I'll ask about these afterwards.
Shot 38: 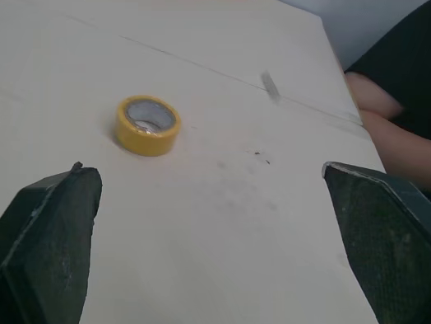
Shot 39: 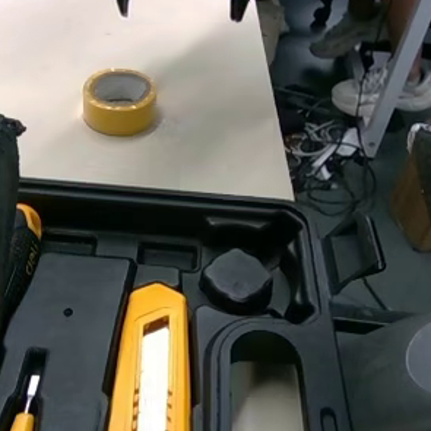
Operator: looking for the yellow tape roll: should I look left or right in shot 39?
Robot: left
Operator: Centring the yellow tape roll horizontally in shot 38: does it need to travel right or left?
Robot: right
